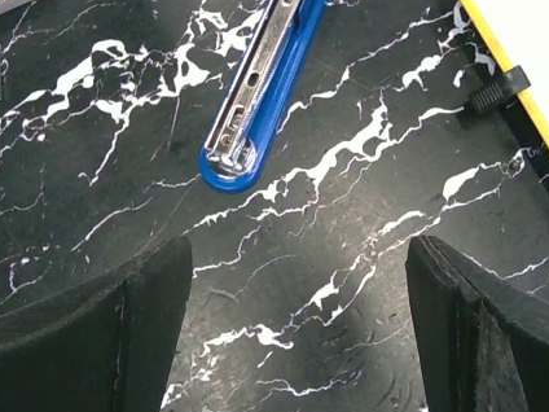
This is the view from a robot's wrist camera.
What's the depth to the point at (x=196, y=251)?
29.8 cm
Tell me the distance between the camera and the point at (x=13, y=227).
31.2 cm
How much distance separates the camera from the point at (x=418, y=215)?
28.8 cm
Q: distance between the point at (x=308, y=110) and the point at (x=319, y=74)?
2.4 cm
